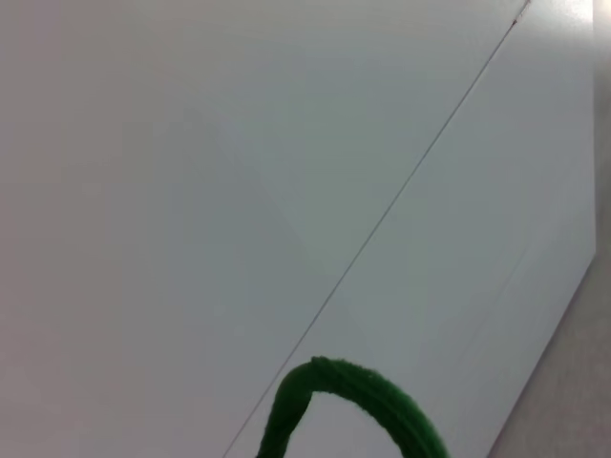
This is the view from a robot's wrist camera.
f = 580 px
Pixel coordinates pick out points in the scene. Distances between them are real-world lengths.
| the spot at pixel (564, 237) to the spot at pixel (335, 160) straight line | 66.1 centimetres |
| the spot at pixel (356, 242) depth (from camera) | 53.2 centimetres |
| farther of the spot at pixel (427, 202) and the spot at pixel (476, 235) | The spot at pixel (476, 235) |
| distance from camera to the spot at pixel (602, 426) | 103.9 centimetres |
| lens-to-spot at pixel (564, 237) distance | 98.6 centimetres |
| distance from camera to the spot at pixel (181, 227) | 38.6 centimetres |
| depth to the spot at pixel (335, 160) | 47.7 centimetres |
